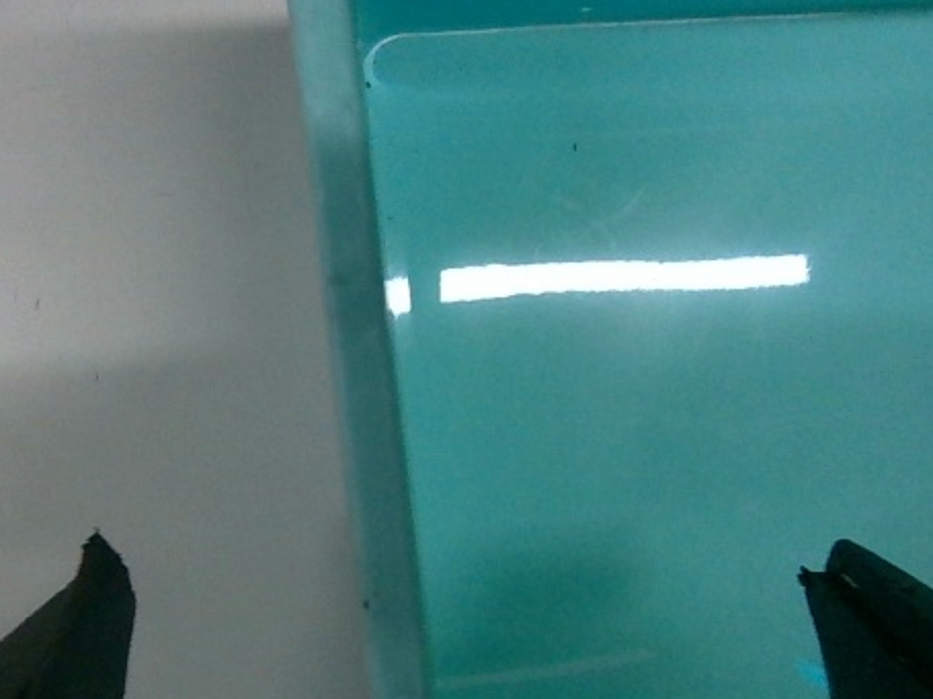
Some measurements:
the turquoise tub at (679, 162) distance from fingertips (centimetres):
11
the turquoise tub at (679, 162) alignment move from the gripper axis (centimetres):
right 5 and up 3
